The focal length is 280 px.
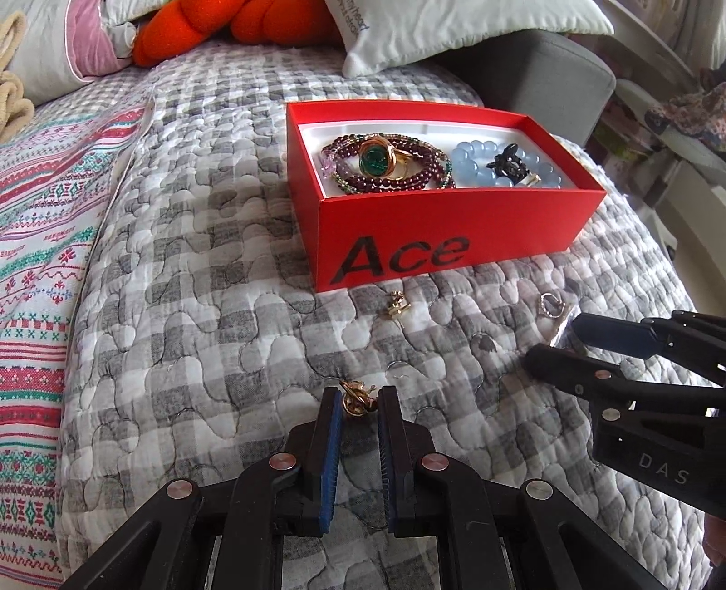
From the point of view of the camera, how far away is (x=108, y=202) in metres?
0.220

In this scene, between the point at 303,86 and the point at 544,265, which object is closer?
the point at 544,265

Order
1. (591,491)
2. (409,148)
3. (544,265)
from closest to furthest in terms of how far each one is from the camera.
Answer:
(591,491), (409,148), (544,265)

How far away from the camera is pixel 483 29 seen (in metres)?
0.295

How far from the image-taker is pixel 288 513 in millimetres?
63

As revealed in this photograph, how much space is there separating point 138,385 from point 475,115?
257 millimetres

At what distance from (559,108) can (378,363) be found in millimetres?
460

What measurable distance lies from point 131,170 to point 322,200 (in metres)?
0.230

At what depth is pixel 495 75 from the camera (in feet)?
1.167

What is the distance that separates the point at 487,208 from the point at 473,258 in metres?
0.040

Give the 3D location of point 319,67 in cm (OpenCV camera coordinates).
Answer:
(-6.4, -34.1, 38.8)

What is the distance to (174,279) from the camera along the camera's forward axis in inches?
6.04

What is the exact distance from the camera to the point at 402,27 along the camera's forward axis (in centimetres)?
30.6

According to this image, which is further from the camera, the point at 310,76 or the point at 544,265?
the point at 310,76

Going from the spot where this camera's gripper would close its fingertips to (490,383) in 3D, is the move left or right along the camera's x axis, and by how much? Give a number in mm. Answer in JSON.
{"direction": "right", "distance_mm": 60}

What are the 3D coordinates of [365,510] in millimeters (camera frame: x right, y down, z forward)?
(1, 76, 107)

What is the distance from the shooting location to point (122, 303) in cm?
14.3

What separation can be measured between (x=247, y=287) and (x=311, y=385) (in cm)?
5.9

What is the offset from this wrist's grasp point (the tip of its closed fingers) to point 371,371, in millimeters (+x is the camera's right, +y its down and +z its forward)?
(3, -6, 11)

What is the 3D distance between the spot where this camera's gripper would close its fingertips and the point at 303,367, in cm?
2.8

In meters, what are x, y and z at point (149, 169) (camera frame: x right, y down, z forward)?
(-0.169, -0.107, 0.208)

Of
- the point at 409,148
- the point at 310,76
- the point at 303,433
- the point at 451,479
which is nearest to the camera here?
the point at 451,479

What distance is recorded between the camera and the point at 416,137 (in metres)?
0.188

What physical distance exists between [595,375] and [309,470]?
4.54 inches

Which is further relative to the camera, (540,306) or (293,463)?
(540,306)

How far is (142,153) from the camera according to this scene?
230 millimetres

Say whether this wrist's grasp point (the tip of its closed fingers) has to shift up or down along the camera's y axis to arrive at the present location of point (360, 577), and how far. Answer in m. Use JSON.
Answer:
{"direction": "down", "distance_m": 0.064}
